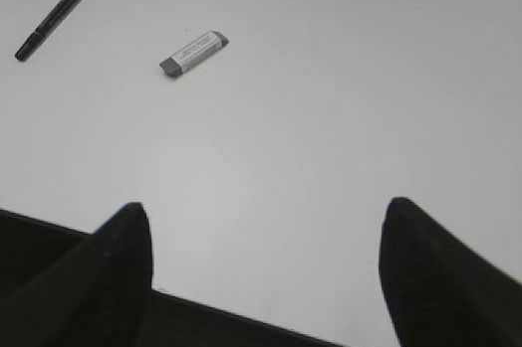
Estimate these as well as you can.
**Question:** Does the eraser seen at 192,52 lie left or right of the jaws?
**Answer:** Left, I think.

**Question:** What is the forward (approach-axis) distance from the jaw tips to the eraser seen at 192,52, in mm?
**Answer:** It's 312 mm.

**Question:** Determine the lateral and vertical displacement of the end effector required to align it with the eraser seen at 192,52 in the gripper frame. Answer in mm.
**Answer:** It's 59 mm to the left and 33 mm down.

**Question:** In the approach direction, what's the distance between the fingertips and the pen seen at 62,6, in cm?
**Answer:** 36.4 cm more.

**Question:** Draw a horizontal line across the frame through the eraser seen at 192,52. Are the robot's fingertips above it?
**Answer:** No.

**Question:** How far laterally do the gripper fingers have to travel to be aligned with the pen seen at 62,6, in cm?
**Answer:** It comes to 18.1 cm to the left.

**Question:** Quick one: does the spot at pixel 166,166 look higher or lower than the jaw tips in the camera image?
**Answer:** The spot at pixel 166,166 is higher in the camera image.

